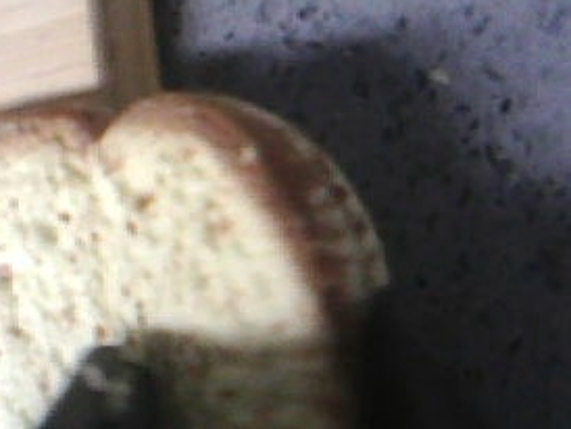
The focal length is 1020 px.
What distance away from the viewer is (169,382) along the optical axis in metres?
0.110

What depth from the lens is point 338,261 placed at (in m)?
0.105

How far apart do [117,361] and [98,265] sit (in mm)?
15

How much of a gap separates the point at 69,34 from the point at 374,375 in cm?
7.3

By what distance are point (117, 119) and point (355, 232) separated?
32mm

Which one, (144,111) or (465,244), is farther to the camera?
(465,244)

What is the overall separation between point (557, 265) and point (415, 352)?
33mm

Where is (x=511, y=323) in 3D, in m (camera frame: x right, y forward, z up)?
(0.029, 0.136, -0.014)

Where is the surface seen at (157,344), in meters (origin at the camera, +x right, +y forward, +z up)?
(-0.014, 0.111, -0.014)

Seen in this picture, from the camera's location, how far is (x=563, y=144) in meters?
0.132

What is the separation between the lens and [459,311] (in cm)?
13.9

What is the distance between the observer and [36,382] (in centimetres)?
12.7

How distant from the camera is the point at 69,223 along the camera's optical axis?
4.81 inches

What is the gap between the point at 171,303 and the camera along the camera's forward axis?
0.359 ft

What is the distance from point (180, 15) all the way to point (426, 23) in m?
0.041

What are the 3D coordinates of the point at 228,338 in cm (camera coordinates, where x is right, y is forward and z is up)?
(-0.6, 10.5, -1.3)

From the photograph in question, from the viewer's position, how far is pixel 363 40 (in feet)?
0.471

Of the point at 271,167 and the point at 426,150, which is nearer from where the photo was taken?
the point at 271,167

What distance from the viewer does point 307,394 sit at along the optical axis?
0.102 m

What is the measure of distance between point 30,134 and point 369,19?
0.050 m
